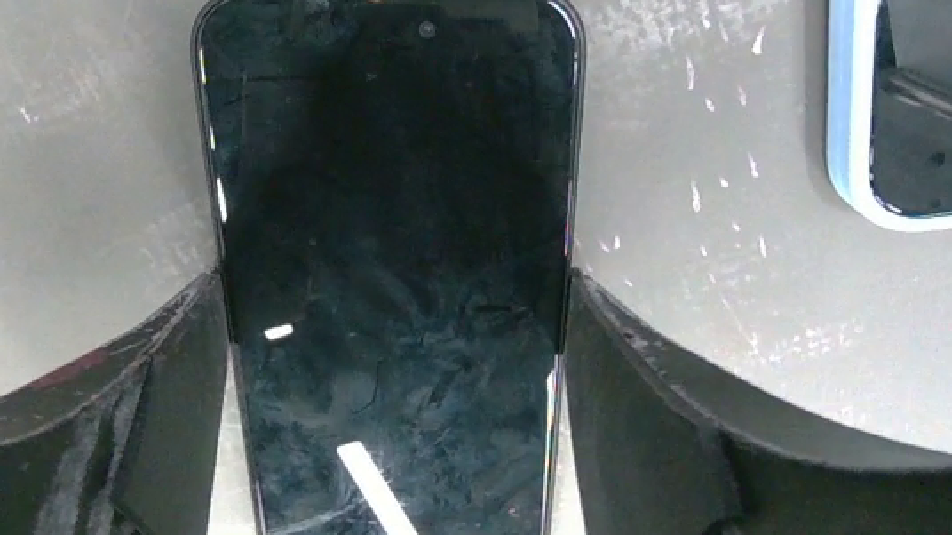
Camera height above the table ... 13 cm
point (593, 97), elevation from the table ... 0 cm
